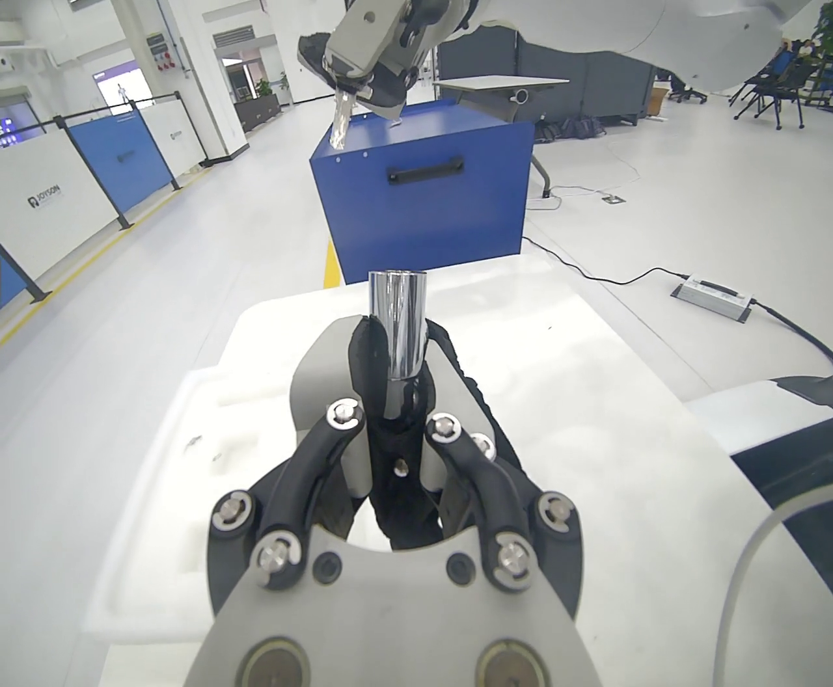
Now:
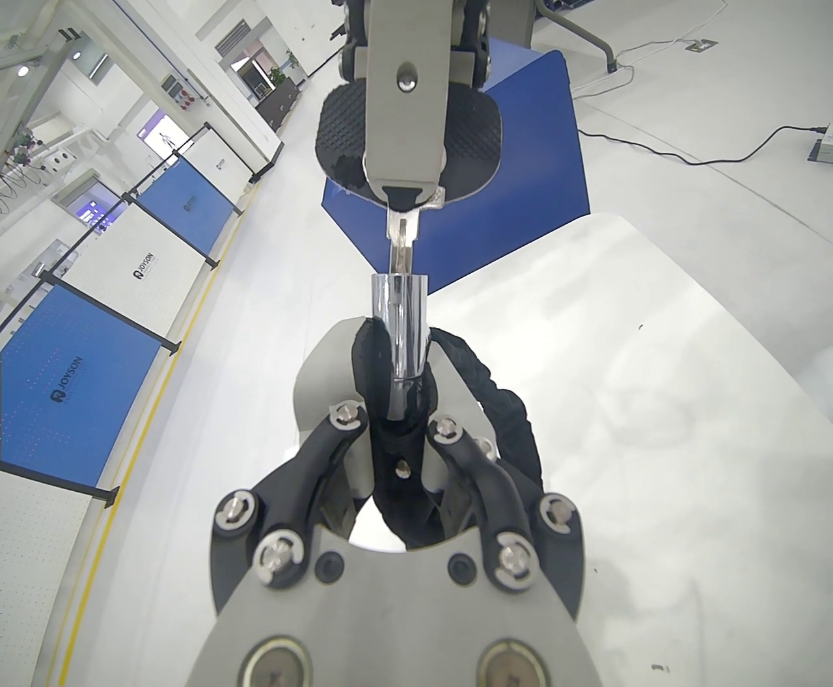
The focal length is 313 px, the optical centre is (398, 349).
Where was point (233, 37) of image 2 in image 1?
[235, 36]
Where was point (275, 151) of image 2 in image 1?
[238, 148]
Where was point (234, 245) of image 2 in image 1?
[157, 215]
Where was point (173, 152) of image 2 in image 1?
[127, 103]
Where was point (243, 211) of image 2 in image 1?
[181, 188]
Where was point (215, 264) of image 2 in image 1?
[127, 225]
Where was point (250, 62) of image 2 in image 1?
[241, 65]
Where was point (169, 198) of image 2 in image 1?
[104, 141]
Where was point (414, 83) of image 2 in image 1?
moved
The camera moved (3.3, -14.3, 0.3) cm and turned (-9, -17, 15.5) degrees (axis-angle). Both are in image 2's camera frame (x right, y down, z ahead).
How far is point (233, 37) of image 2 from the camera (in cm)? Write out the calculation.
Match in image 1: (235, 36)
Lens distortion: too large to triangulate
Depth by eye: about 517.9 cm
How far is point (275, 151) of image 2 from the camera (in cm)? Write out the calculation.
Match in image 1: (238, 148)
Lens distortion: small
With the camera's turn undone = (238, 148) rotated by (9, 17, -15.5) degrees = (280, 142)
Disparity in y = 142 - 151 = -9 px, too small to triangulate
Depth by eye: about 572.2 cm
